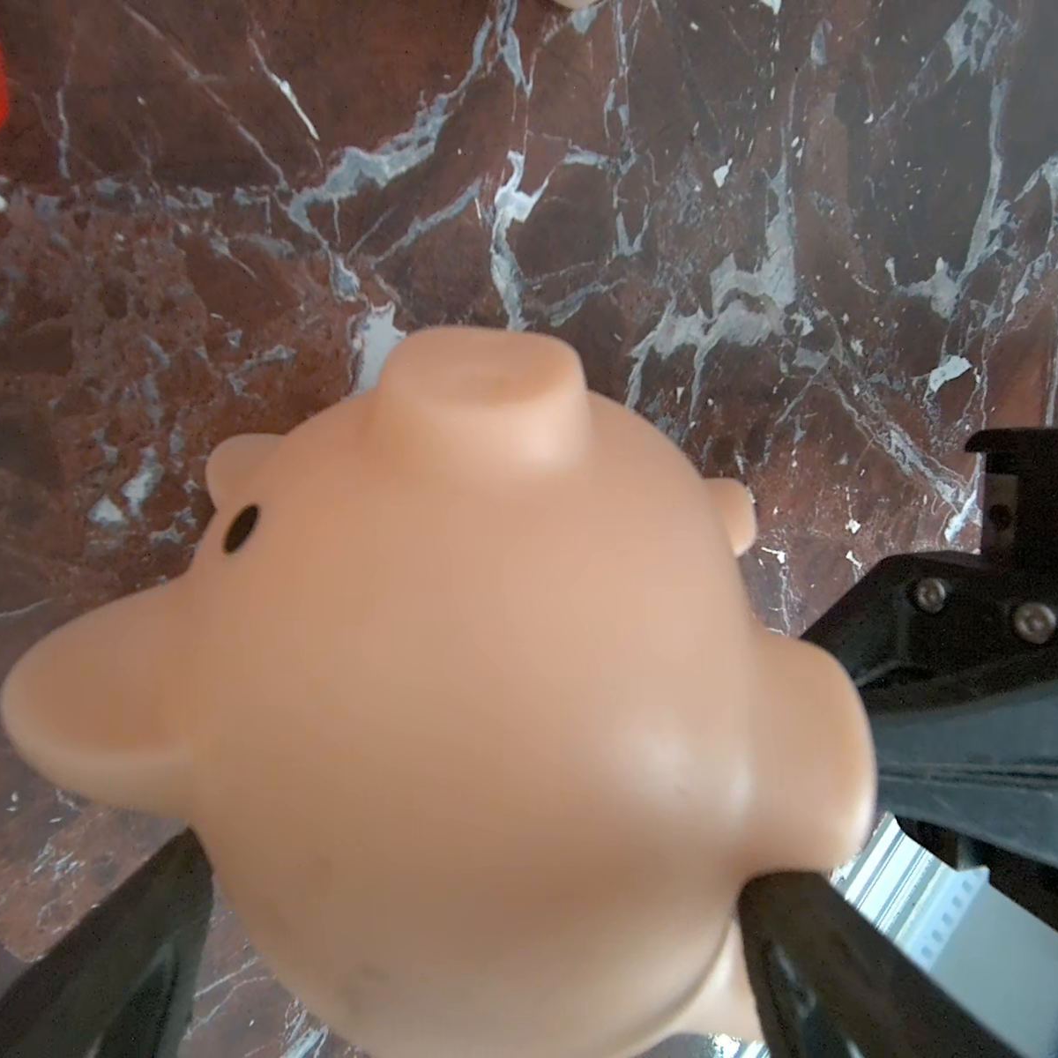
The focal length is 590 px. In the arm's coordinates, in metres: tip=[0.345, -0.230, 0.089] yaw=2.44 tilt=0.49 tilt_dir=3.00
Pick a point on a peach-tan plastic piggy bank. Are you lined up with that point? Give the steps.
Peach-tan plastic piggy bank: pixel (466, 711)
Going straight down, the gripper lands at: (472, 861)
Error right in the picture ≈ -0.009 m
Error up in the picture ≈ 0.037 m
Picture right, in the arm's axes = (cos(yaw), sin(yaw)) = (cos(2.44), sin(2.44)) = (-0.764, 0.645)
Picture up, in the arm's axes = (-sin(yaw), cos(yaw)) = (-0.645, -0.764)
Move = error right × picture right + error up × picture up = -0.009 × (-0.764, 0.645) + 0.037 × (-0.645, -0.764) = (-0.017, -0.034) m
Goal = tip + move = (0.345, -0.230) + (-0.017, -0.034) = (0.328, -0.264) m
Distance to move = √((-0.017)² + (-0.034)²) = 0.038 m
Lined up (within 0.02 m)? 0.038 ≥ 0.02, so no
